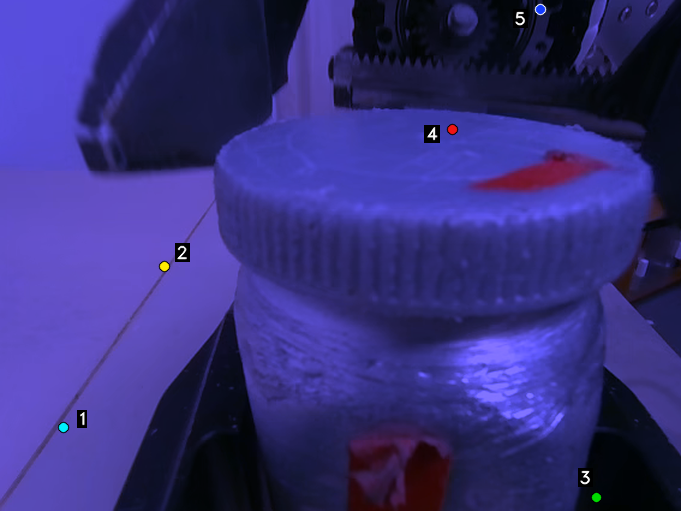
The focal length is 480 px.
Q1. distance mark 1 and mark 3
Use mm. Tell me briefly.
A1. 266 mm or so.

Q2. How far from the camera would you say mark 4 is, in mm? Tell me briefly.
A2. Maybe 69 mm.

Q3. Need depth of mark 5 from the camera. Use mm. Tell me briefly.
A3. Close to 94 mm.

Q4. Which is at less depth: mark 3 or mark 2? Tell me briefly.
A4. mark 3

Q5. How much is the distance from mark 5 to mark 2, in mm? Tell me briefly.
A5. Close to 351 mm.

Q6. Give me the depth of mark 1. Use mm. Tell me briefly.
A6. Roughly 247 mm from the viewpoint.

